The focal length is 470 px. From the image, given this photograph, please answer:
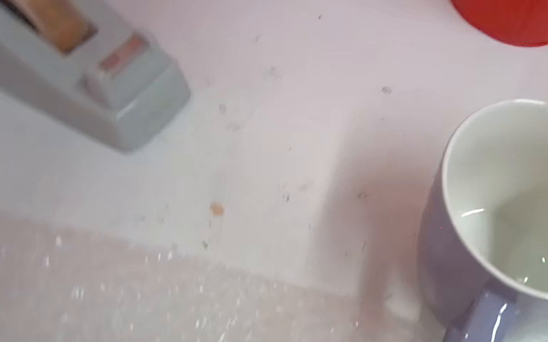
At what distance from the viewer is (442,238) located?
168 mm

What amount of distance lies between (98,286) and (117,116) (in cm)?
7.8

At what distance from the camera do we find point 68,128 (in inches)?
11.77

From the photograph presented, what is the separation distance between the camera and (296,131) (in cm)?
28.9

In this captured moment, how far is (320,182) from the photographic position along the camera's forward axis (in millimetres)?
269

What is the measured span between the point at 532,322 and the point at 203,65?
9.35 inches

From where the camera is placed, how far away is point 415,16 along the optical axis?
33.5 cm

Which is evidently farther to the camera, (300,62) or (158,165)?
(300,62)

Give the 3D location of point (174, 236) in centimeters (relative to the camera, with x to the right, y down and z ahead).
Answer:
(-4.5, 3.2, 26.0)

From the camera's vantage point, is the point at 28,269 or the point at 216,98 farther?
the point at 216,98

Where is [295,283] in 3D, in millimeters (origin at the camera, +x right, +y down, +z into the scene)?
(12, 53, 240)

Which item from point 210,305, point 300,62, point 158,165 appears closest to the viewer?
point 210,305

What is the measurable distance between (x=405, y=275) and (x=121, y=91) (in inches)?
6.45

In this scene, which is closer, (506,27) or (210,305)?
(210,305)

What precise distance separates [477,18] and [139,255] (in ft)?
0.850

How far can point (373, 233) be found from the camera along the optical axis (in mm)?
250

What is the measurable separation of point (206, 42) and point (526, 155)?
0.209m

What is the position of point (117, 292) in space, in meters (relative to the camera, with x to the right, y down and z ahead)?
(-0.067, 0.054, 0.247)

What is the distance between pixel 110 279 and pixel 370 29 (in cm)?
21.3

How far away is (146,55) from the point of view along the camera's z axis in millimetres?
271

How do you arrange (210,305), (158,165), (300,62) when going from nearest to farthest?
(210,305)
(158,165)
(300,62)

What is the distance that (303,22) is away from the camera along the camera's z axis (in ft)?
1.099

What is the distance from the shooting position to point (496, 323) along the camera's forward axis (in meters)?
0.150
